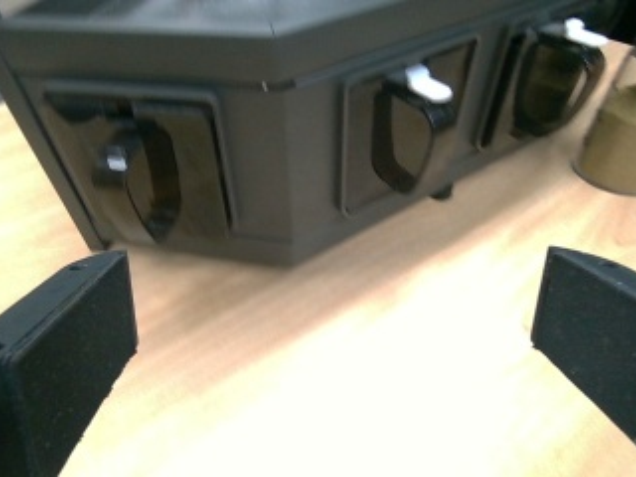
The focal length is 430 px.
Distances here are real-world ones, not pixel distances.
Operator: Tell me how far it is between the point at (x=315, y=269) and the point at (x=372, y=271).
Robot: 3.5 centimeters
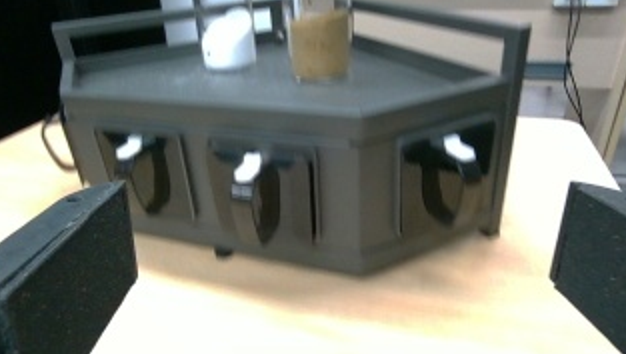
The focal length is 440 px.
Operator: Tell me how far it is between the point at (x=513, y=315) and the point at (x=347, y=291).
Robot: 9.2 centimeters
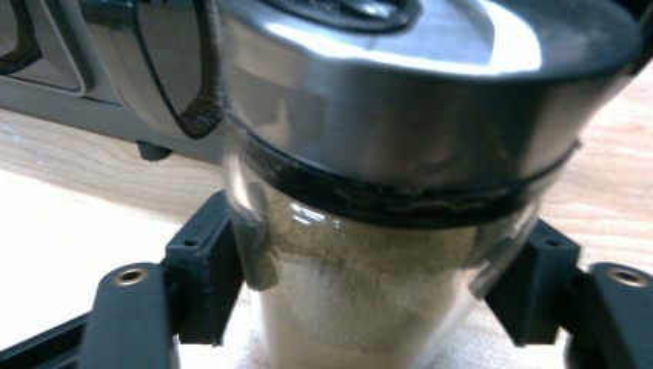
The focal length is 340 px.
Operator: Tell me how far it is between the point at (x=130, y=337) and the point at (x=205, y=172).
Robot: 18.9 centimeters
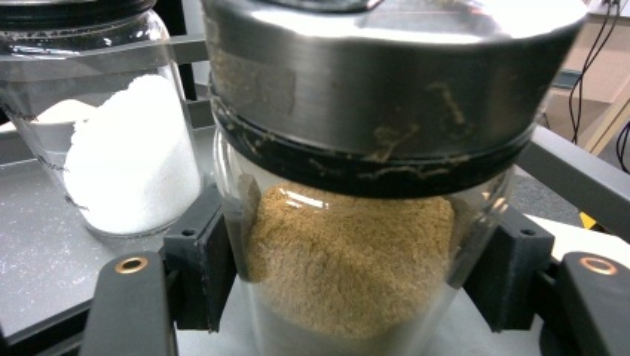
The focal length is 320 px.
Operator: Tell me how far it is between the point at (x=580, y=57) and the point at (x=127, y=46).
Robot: 160.0 centimeters
